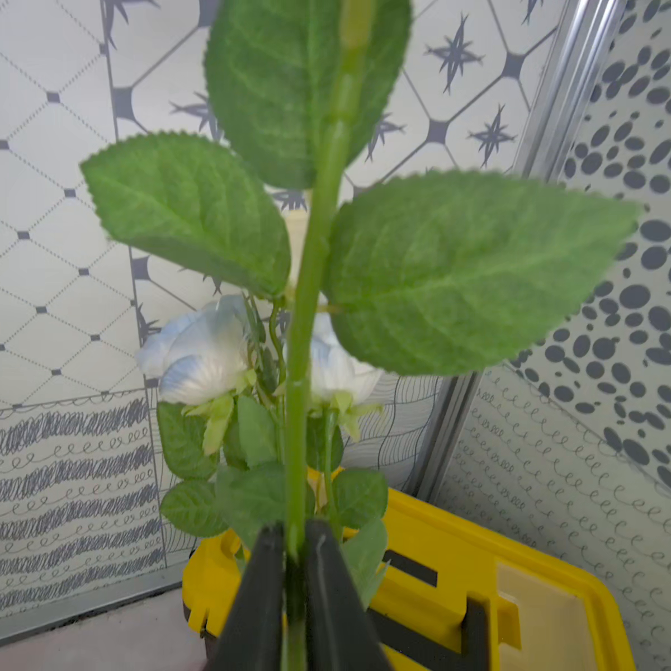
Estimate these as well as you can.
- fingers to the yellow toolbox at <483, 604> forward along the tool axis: 4.8 in
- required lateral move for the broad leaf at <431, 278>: Right
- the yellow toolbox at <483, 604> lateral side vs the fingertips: Right
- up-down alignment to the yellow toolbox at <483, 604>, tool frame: Down by 9.5 in
